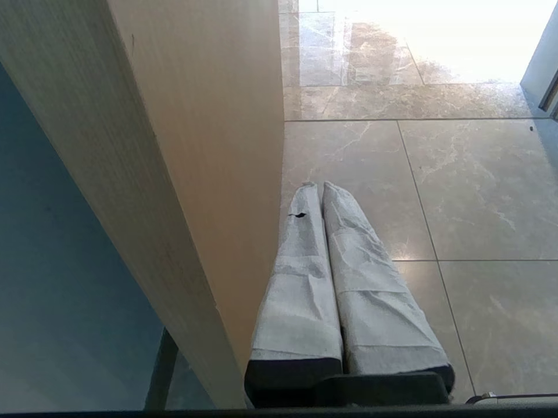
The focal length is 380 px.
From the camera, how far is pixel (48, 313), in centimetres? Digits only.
42.8
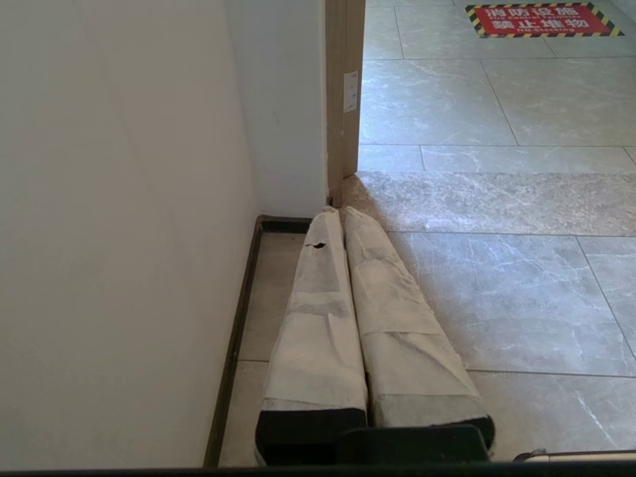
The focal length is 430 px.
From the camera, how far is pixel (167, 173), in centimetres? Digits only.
51.3
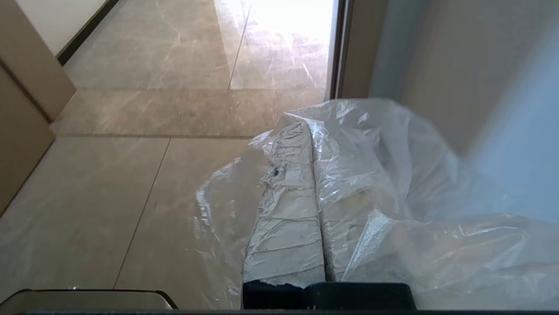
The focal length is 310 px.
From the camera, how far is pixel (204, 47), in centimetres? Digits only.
139.9
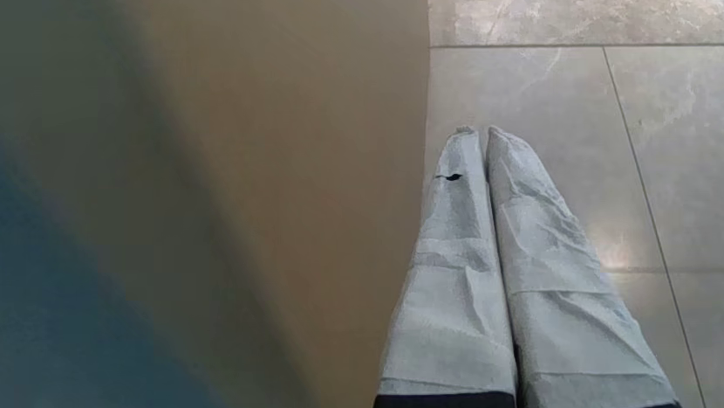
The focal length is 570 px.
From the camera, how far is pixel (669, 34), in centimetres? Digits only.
123.6
